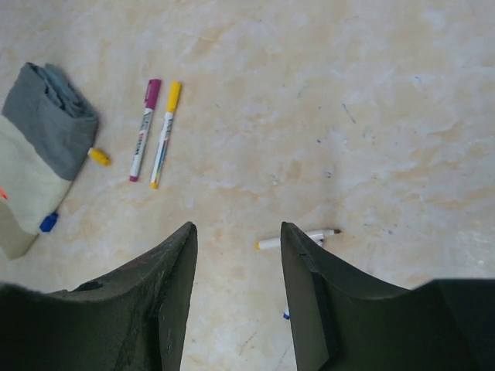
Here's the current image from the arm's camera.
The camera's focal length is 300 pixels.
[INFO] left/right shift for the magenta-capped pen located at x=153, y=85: left: 120 mm
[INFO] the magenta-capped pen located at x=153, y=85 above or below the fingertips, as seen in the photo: above
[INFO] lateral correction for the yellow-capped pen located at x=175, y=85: left: 86 mm
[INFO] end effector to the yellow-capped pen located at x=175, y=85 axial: 267 mm
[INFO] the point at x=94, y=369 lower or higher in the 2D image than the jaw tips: lower
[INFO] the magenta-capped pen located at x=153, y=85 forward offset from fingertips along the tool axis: 282 mm
